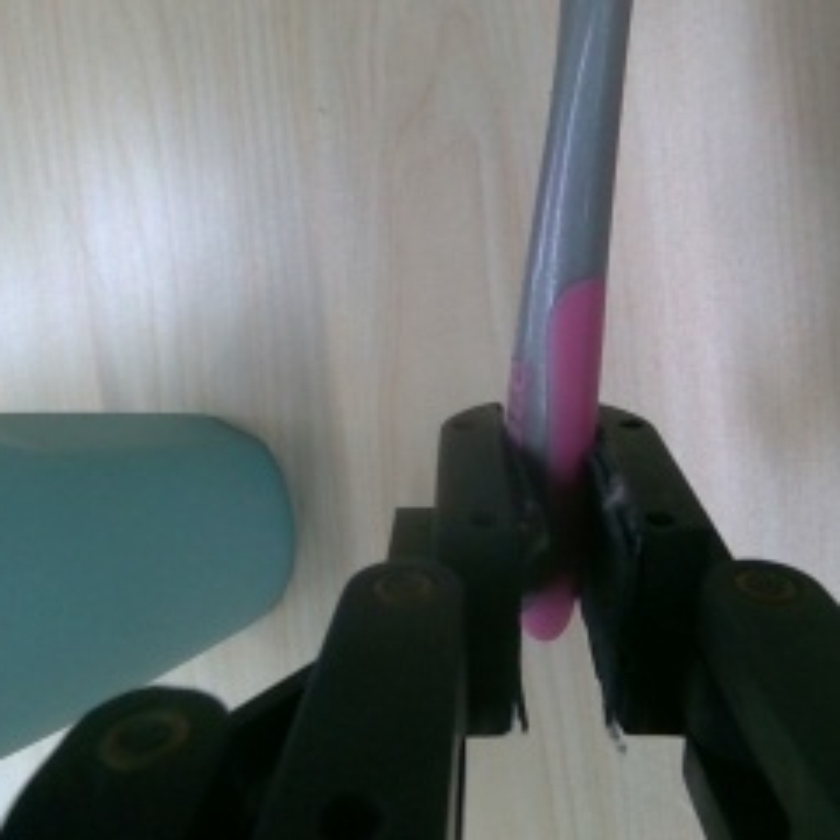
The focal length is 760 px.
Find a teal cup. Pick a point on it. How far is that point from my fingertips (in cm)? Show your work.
Where the fingertips would meet: pixel (534, 470), depth ≈ 11.4 cm
Teal cup: pixel (33, 551), depth ≈ 16.2 cm
Ahead = object depth − fingertip depth = 16.2 − 11.4 = 4.8 cm
Right of the fingertips ≈ -10.3 cm
Down from the fingertips ≈ 2.1 cm
Straight-line distance = √(ahead² + right² + down²) = √(4.8² + (-10.3)² + 2.1²) = 11.6 cm
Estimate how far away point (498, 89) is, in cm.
18.3
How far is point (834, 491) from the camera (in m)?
0.151
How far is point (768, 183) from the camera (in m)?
0.152
